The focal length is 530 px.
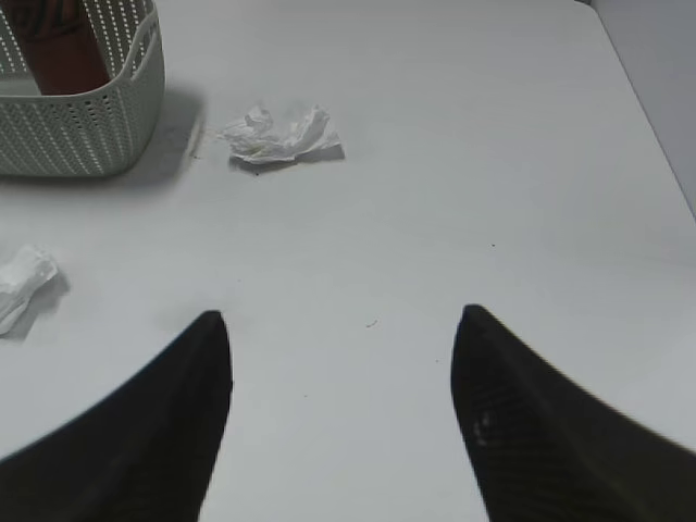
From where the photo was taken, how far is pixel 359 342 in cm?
35.3

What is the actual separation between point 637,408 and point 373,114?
1.042 ft

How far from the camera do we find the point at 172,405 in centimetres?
8.5

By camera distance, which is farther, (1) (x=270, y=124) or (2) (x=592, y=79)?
(2) (x=592, y=79)

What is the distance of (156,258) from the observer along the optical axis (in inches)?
15.39

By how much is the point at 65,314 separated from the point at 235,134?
180 mm

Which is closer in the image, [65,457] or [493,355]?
[65,457]

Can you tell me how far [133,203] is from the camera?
42.3 centimetres

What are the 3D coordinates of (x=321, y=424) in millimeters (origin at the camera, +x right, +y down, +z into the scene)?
(-17, 109, 319)

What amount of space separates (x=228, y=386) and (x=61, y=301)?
0.30m

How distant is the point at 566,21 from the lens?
1.989ft

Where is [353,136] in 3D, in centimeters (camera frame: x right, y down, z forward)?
(0.3, -9.4, 47.8)

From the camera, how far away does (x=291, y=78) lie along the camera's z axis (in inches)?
20.79

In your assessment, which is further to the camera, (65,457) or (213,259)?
(213,259)

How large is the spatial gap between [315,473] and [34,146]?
0.30m

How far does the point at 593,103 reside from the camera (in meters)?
0.52

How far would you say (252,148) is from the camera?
0.43 metres

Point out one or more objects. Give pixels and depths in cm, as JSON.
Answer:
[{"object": "basket", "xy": [99, 121], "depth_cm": 37.0}, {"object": "cola", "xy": [69, 49], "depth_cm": 38.7}]
